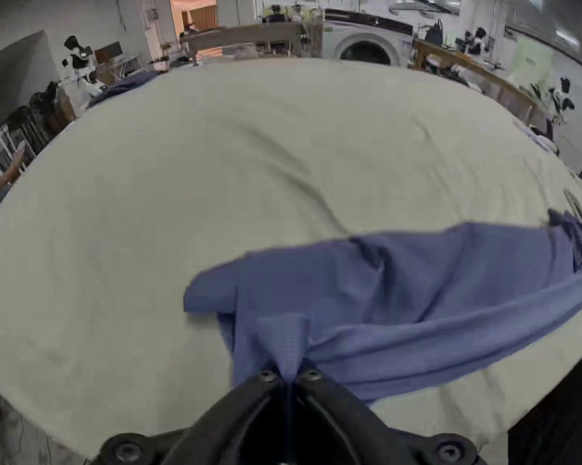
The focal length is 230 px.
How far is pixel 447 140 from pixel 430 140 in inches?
2.02

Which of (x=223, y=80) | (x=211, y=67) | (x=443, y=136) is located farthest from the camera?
(x=211, y=67)

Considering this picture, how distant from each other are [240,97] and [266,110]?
0.094 metres

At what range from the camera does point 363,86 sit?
465 mm

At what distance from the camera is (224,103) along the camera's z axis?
1.188 feet

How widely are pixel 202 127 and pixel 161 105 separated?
221 mm

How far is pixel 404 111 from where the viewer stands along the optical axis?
0.373m

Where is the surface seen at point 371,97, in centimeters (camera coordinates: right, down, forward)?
(16.8, -29.0, 40.8)

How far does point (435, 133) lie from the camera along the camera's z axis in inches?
12.91

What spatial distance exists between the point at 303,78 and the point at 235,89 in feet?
0.571

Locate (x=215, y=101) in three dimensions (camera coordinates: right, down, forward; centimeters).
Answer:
(-13.9, -25.6, 37.5)

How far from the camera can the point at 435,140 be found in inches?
12.20

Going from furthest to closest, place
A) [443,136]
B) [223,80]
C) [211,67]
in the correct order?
[211,67] > [223,80] > [443,136]

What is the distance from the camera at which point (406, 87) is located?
0.517 meters

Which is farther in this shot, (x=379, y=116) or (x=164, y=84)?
(x=164, y=84)

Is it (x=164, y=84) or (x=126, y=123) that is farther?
(x=164, y=84)

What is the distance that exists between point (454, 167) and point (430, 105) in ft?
0.929

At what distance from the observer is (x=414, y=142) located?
296 millimetres

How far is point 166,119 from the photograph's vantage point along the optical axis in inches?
13.19

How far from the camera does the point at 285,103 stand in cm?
35.2

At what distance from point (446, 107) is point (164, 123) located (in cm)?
64.3

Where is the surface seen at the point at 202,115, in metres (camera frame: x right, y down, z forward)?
(-0.144, -0.200, 0.330)
